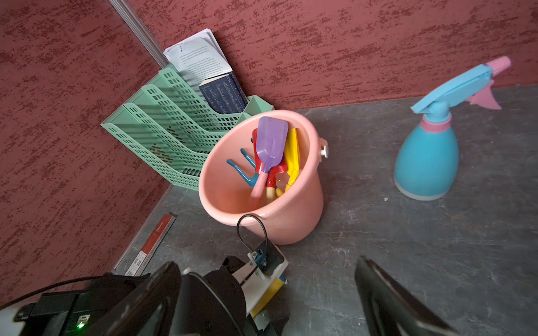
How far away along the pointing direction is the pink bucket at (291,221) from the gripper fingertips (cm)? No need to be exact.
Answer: 17 cm ahead.
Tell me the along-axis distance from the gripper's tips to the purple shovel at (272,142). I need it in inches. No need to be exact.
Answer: Estimated 11 in.
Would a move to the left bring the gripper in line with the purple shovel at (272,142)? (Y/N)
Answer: N.
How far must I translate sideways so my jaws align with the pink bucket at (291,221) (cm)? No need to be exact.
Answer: It's 4 cm right.
